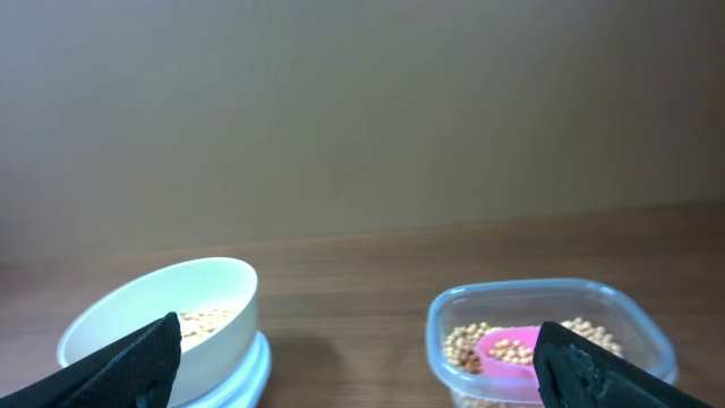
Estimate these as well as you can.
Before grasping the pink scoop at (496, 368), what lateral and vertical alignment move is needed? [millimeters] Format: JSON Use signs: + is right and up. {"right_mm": 97, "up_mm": -142}
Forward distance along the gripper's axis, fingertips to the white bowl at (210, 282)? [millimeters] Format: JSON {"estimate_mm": 263}
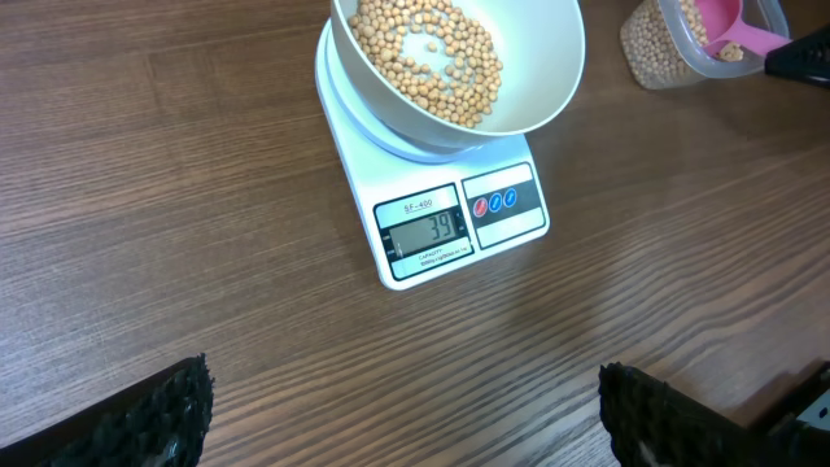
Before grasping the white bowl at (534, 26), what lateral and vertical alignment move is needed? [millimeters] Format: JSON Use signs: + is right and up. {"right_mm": 85, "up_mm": 74}
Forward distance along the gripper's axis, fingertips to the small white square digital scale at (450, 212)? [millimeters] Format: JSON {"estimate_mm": 214}
